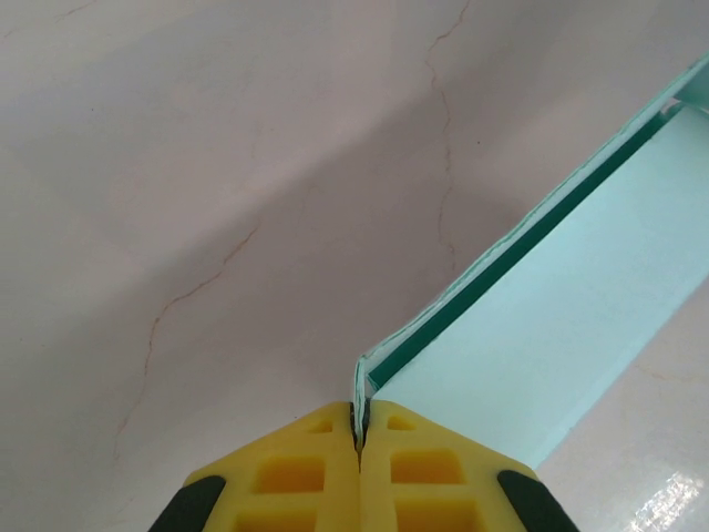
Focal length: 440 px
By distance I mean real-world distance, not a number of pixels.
A straight line from pixel (x=480, y=114) to pixel (x=106, y=267) would be 23.6 centimetres long.
The image puts pixel (x=108, y=101) at a depth of 26.4 centimetres.
The distance between the lens and pixel (x=55, y=458) is 19.1 centimetres.
In the comparison between pixel (x=480, y=114) and pixel (x=106, y=267), the closer to the camera is pixel (x=106, y=267).
The camera is separated from pixel (x=50, y=304) by 21.6 centimetres.
Pixel (x=67, y=257) has a depth from the camera of 22.6 centimetres.
